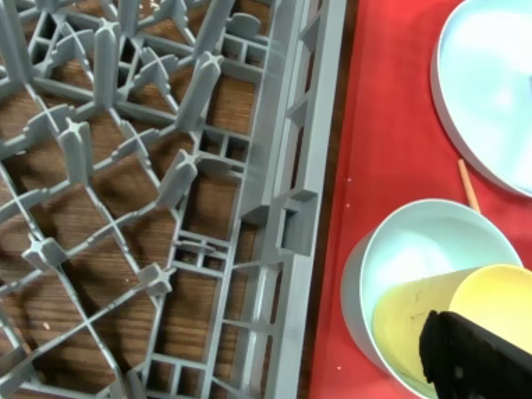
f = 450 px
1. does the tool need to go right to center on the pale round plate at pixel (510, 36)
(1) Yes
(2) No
1
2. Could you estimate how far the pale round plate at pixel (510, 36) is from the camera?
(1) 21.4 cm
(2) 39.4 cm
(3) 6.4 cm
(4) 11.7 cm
2
